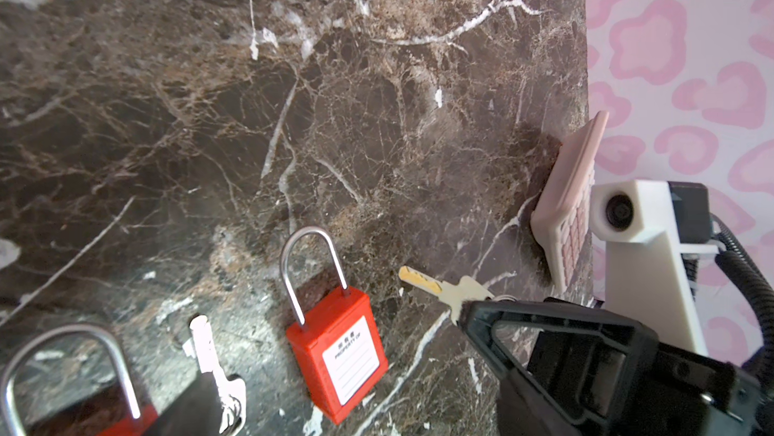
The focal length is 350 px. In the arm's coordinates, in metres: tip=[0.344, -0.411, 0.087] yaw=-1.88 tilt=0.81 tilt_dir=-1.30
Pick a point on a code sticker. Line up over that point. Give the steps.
Code sticker: at (352, 360)
Spot straight below the gripper: (231, 310)
Offset right in the image ≈ 0.051 m
Offset up in the image ≈ -0.030 m
Image right, in the arm's axes = (cos(yaw), sin(yaw)) = (cos(-1.88), sin(-1.88)) = (-0.304, -0.953)
Image up, in the arm's axes = (-sin(yaw), cos(yaw)) = (0.953, -0.304)
Move = offset right · image right + offset up · image up = 0.051 · (-0.304, -0.953) + (-0.030) · (0.953, -0.304) = (-0.044, -0.039) m
Target = tip + move = (0.344, -0.411) + (-0.044, -0.039) = (0.300, -0.450) m
Distance to move = √((-0.044)² + (-0.039)²) = 0.059 m
Lined up before the move (within 0.02 m)? 0.059 ≥ 0.02, so no
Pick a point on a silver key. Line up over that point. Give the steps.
Silver key: at (229, 386)
Spot straight below the gripper: (231, 310)
Offset right in the image ≈ -0.002 m
Offset up in the image ≈ -0.031 m
Image right, in the arm's axes = (cos(yaw), sin(yaw)) = (cos(-1.88), sin(-1.88)) = (-0.304, -0.953)
Image up, in the arm's axes = (-sin(yaw), cos(yaw)) = (0.953, -0.304)
Move = offset right · image right + offset up · image up = -0.002 · (-0.304, -0.953) + (-0.031) · (0.953, -0.304) = (-0.029, 0.011) m
Target = tip + move = (0.344, -0.411) + (-0.029, 0.011) = (0.315, -0.400) m
Distance to move = √((-0.029)² + 0.011²) = 0.031 m
Lined up before the move (within 0.02 m)? 0.031 ≥ 0.02, so no
